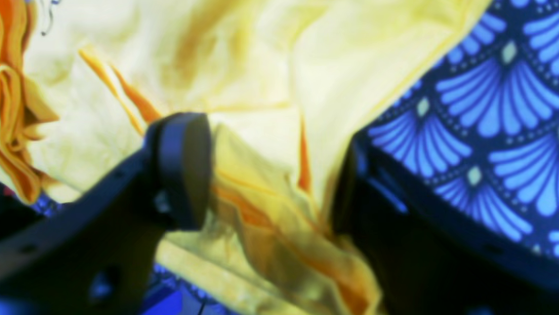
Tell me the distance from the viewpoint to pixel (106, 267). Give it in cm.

6.5cm

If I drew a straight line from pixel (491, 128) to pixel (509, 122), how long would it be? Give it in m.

0.005m

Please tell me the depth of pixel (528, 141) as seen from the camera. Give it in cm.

9.3cm

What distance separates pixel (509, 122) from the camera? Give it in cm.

9.4cm

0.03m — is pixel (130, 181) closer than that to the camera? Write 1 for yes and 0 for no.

0

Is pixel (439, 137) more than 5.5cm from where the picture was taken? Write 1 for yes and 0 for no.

1

